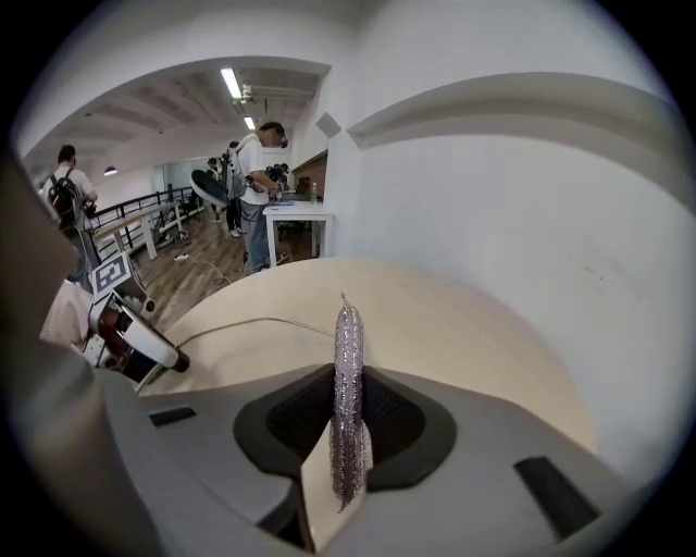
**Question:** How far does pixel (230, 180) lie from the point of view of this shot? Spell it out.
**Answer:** One hundred five centimetres.

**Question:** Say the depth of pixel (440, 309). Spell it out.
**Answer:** Thirty-nine centimetres.

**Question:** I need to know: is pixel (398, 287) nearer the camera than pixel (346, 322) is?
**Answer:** No.

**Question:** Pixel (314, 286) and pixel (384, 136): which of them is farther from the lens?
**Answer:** Pixel (384, 136).

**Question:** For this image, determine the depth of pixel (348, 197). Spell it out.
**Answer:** One hundred forty-one centimetres.

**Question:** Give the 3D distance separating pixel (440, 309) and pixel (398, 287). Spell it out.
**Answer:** Thirteen centimetres.

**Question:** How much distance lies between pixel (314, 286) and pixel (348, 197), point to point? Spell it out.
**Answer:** One hundred twenty-six centimetres.

